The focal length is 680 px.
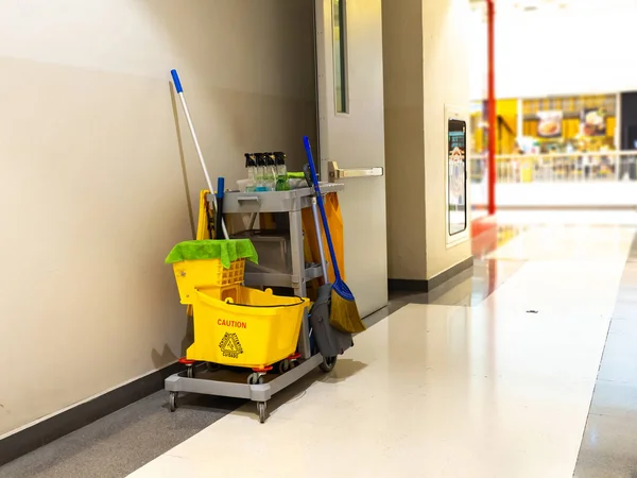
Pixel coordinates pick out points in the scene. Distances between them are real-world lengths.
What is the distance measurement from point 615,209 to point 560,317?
8763 mm

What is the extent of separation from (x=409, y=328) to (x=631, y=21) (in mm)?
10470

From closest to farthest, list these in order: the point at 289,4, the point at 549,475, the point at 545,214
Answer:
the point at 549,475 → the point at 289,4 → the point at 545,214

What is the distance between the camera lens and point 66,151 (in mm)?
2754

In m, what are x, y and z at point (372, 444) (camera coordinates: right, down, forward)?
(0.20, 0.77, 2.56)

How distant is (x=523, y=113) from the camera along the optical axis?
1443 cm

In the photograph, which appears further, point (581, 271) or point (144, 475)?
point (581, 271)

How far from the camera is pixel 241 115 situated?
12.9 ft

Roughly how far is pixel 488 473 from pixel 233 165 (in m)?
2.24

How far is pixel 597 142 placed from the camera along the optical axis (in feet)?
47.5

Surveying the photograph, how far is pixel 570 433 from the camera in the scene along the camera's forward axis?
2.60m

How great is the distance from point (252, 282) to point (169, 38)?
1244 millimetres

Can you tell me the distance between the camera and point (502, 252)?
7.61 meters

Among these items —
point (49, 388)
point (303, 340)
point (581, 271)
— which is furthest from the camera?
point (581, 271)

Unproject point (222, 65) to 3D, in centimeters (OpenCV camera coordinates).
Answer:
(-52, -95, 373)

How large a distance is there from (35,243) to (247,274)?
104 cm

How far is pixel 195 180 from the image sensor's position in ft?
11.6

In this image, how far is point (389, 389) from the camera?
10.5ft

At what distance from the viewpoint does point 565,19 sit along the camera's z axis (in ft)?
41.3

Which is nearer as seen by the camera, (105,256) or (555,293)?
(105,256)

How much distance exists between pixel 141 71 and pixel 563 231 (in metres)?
7.53

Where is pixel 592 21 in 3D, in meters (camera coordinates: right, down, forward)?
(5.03, -3.98, 12.52)

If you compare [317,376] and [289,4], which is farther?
[289,4]
